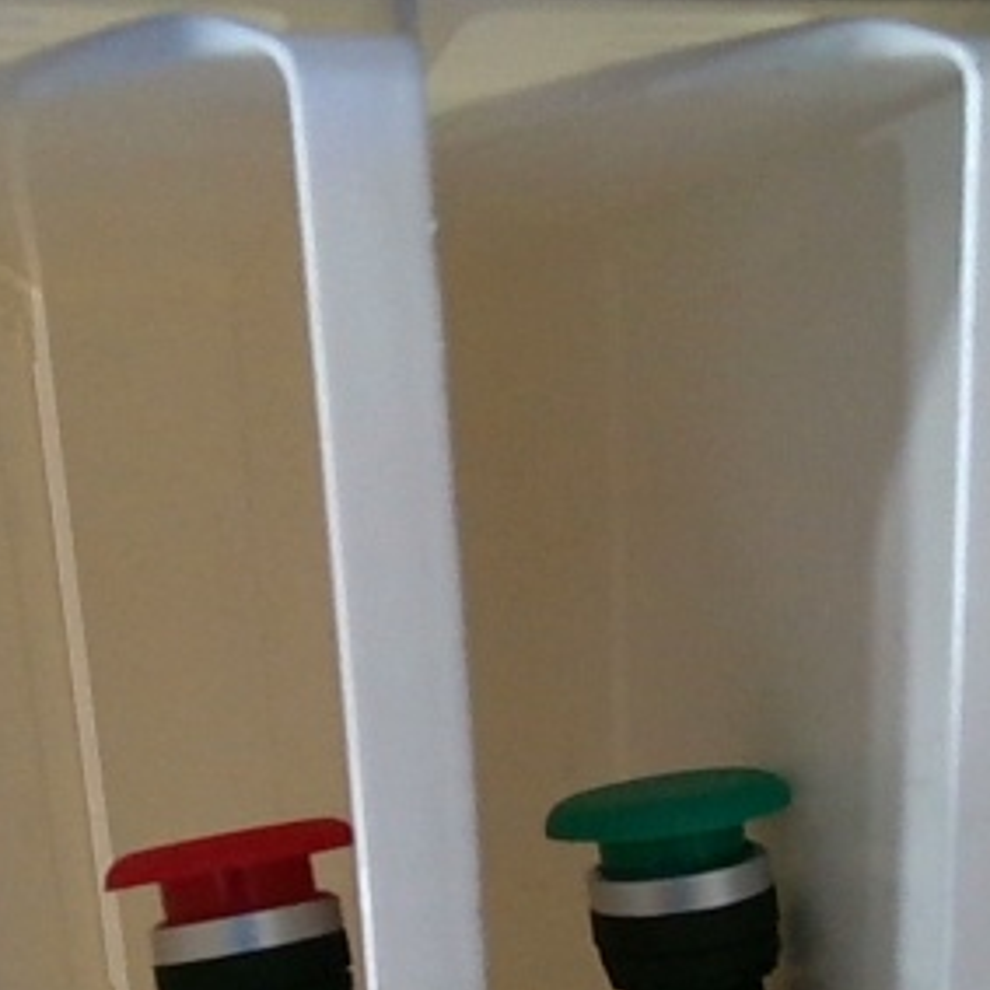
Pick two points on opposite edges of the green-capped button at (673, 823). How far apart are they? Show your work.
Physical size ~ 3.3 cm
Edge pixels: (547, 834), (760, 817)
Apparent size = sqrt((760 - 547)**2 + (834 - 817)**2) = 214 px
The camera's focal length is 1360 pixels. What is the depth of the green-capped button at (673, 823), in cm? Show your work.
Distance = focal length * physical size / apparent size = 1360 * 3.3 / 214 = 21.0 cm
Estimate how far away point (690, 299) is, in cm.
21.5
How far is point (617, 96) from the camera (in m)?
0.145
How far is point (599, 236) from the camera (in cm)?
24.8
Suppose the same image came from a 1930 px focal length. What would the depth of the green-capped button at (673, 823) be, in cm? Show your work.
Distance = focal length * physical size / apparent size = 1930 * 3.3 / 214 = 29.8 cm
